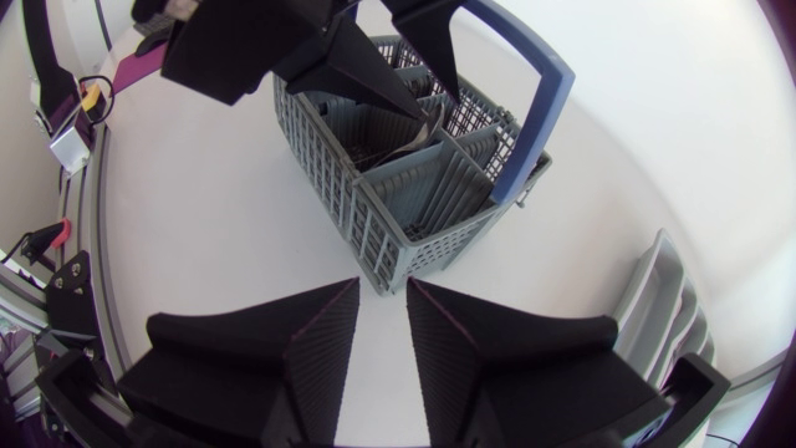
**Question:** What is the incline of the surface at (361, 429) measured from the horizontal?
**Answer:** 0°

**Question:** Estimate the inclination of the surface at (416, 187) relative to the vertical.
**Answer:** 3°

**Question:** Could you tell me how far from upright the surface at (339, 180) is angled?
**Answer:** 1°

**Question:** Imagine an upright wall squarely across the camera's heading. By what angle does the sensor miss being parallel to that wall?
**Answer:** 59°

